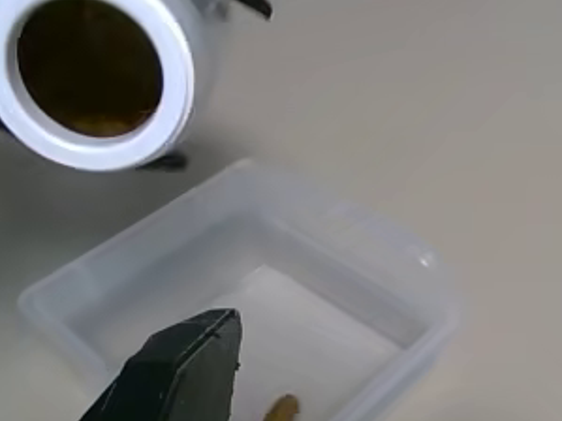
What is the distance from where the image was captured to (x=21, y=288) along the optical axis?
1.021 feet

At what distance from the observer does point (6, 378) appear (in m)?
0.27

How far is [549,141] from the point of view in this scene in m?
0.34

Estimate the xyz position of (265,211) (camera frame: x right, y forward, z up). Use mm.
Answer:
(-6, 306, -1)

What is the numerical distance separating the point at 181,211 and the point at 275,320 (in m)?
0.06

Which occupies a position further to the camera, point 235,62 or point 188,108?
point 235,62

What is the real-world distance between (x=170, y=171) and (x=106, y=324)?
0.11 m

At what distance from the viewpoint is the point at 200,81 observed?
0.20 meters

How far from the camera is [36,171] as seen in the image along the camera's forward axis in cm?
38.1

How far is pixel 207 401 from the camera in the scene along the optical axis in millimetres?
110

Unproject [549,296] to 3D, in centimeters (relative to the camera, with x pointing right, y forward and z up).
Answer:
(10.0, 26.6, -3.1)

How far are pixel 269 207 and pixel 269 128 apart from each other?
0.291 feet

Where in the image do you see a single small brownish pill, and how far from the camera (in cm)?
(281,416), 24.0 cm

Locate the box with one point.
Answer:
(250,354)

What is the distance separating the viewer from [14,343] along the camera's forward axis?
28.6cm

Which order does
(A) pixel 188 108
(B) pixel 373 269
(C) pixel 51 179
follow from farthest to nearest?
(C) pixel 51 179
(B) pixel 373 269
(A) pixel 188 108

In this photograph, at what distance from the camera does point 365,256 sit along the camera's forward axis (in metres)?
0.27

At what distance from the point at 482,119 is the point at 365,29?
121 mm

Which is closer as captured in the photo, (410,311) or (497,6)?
(410,311)
